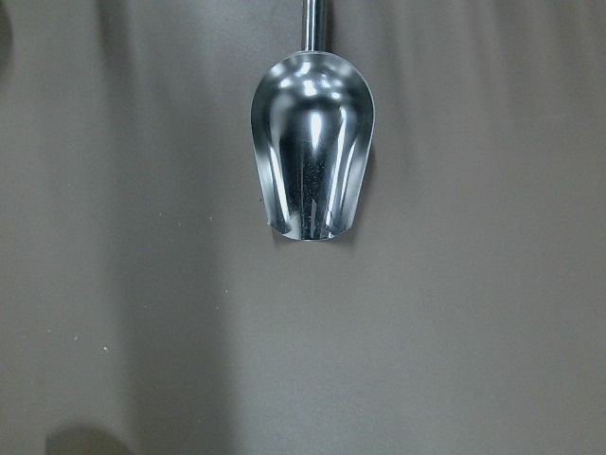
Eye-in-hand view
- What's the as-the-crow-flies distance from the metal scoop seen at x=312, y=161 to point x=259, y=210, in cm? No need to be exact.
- ~7 cm
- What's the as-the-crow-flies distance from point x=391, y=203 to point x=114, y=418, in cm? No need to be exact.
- ~30 cm
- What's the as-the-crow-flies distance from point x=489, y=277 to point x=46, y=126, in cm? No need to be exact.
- ~40 cm
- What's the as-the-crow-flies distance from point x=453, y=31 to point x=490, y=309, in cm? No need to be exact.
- ~24 cm
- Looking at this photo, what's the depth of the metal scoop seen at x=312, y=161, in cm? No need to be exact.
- ~34 cm
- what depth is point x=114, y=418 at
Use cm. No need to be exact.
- ~37 cm
